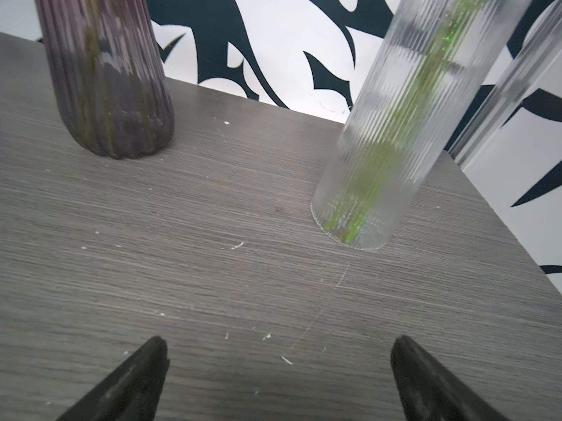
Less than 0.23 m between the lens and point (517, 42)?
no
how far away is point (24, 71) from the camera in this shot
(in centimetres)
34.7 cm or so.
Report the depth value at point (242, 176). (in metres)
Approximately 0.271 m.
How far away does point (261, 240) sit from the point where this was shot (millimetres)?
I'd say 211 mm.
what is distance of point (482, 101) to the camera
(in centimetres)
I'd estimate 42.8 cm.
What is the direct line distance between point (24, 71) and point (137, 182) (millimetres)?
Best guess: 297 mm.
